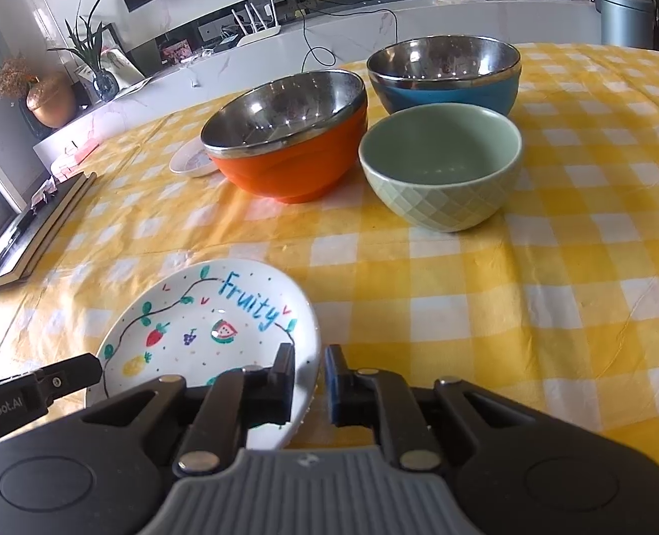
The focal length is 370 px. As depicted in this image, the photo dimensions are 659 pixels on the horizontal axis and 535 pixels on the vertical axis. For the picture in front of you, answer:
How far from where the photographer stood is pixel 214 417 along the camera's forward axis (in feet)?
0.22

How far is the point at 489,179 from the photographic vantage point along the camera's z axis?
0.17 m

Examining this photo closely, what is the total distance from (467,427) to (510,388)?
0.10 m

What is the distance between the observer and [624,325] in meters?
0.15

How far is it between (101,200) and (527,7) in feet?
5.14

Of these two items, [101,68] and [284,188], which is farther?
[101,68]

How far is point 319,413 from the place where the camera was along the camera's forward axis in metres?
0.15

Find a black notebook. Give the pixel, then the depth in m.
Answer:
[40, 221], 0.381 m

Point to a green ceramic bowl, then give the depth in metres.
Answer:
[438, 196], 0.174 metres

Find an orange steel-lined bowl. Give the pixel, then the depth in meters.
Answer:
(292,171), 0.234 meters

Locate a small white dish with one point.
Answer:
(189, 161)

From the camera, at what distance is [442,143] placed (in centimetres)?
23.3

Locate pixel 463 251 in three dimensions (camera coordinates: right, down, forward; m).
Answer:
(0.077, -0.009, 0.207)

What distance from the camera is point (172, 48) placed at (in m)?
1.58

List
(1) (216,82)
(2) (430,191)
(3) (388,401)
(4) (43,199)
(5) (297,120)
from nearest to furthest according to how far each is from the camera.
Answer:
(3) (388,401) → (2) (430,191) → (5) (297,120) → (4) (43,199) → (1) (216,82)

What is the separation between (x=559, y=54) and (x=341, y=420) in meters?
0.54

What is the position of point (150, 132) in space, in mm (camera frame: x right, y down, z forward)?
(-286, -217, 530)

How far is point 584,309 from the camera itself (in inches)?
6.31

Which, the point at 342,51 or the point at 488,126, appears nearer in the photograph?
the point at 488,126

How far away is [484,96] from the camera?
0.22m

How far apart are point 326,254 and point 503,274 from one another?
0.11 meters
